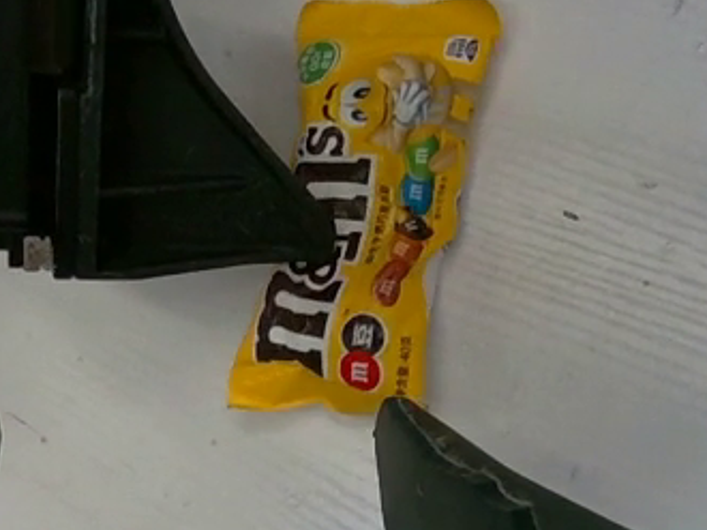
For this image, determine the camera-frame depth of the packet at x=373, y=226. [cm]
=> I'd say 25.5 centimeters.
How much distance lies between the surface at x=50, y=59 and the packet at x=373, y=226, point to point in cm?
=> The distance is about 10.7 centimeters.
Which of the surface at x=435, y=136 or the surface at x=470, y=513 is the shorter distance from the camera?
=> The surface at x=470, y=513, it seems.
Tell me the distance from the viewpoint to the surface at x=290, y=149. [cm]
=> Close to 28.4 centimeters.
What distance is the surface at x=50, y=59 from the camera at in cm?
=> I'd say 18.8 centimeters.
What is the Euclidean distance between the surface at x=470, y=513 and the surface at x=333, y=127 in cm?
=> About 17.9 centimeters.
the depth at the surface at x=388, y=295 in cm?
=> Looks like 25.3 centimeters.
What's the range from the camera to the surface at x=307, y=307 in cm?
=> The camera is 25.7 centimeters from the surface at x=307, y=307.
